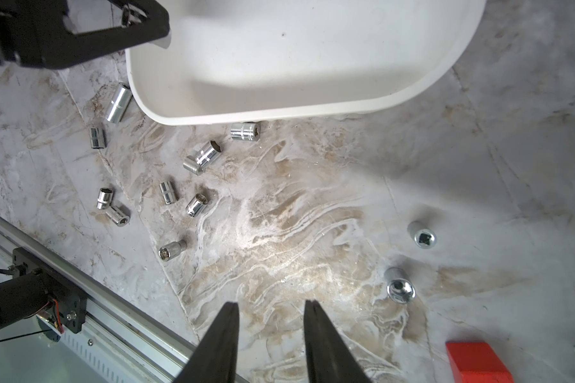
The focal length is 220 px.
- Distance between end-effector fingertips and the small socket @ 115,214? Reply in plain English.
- The small socket @ 115,214 sits 28.5 centimeters from the gripper's fingertips.
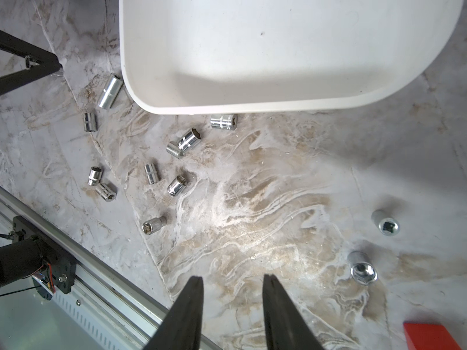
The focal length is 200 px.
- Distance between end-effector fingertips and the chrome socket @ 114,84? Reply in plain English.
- The chrome socket @ 114,84 sits 29.0 centimeters from the gripper's fingertips.
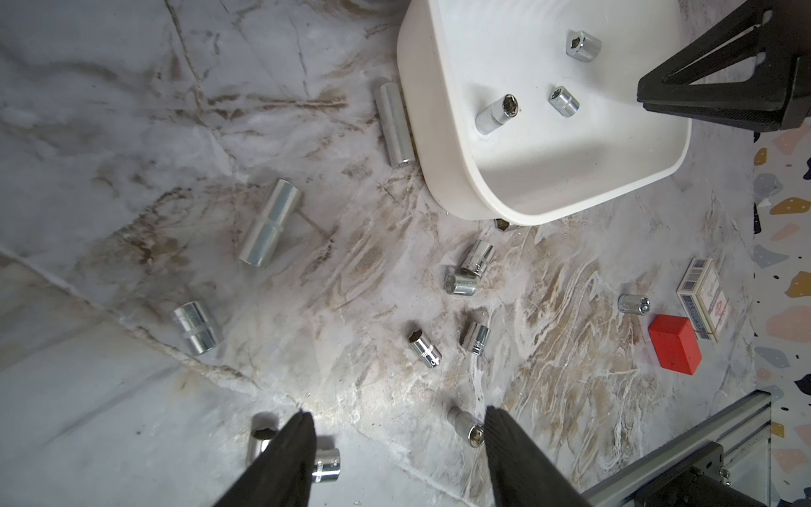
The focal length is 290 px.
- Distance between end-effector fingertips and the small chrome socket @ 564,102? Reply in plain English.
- The small chrome socket @ 564,102 sits 28.8 centimeters from the gripper's fingertips.
